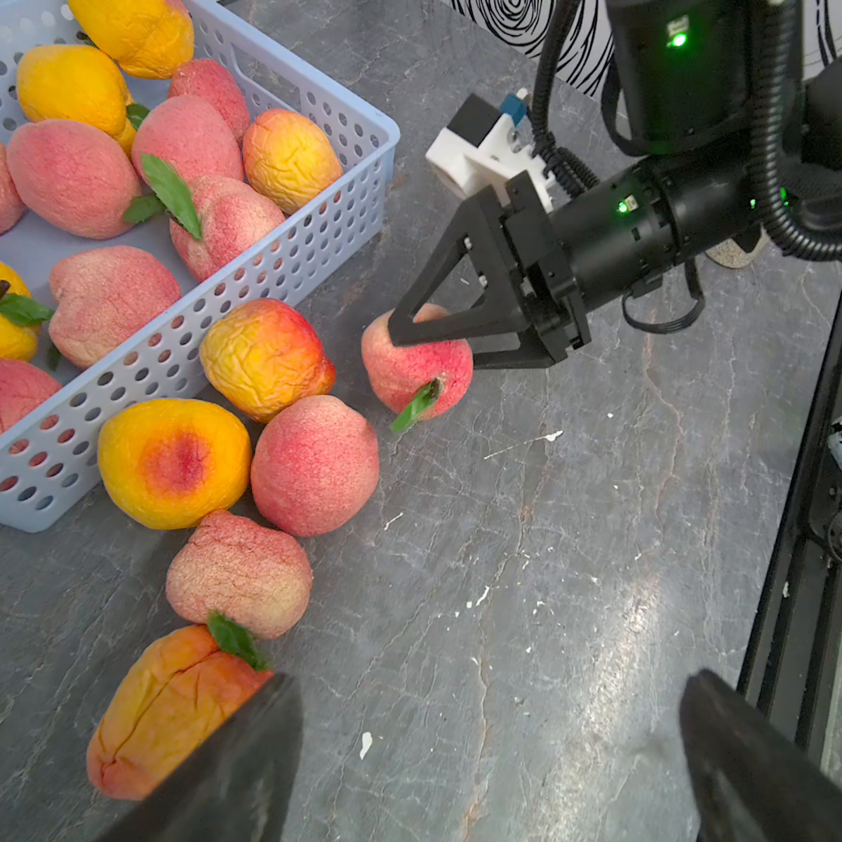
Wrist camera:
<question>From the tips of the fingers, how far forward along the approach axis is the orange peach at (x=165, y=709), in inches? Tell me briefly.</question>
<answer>The orange peach at (x=165, y=709) is 2.6 inches ahead.</answer>
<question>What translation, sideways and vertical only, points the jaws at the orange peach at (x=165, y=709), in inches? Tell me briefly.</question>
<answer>Move 5.5 inches left and 4.1 inches down.</answer>
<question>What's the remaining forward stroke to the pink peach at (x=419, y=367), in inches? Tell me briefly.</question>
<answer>It's 7.8 inches.</answer>
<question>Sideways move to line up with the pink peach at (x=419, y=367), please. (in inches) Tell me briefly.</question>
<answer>About 1.6 inches left.</answer>
